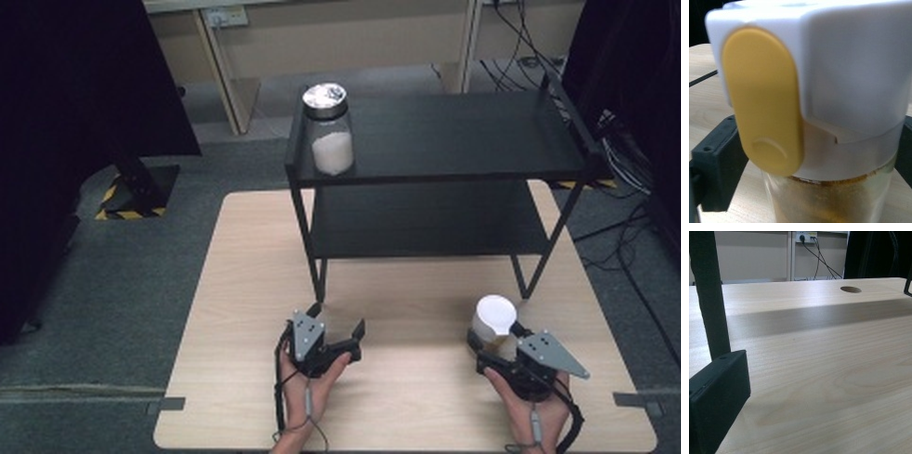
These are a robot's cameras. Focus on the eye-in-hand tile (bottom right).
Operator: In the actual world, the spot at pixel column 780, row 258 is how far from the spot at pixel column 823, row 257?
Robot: Around 1 foot, point to point.
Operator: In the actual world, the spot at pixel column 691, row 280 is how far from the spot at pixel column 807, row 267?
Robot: Around 2 feet, point to point.
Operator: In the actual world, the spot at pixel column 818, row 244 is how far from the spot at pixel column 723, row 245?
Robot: Around 2 feet, point to point.
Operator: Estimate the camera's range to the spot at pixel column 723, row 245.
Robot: Estimated at 4 feet.
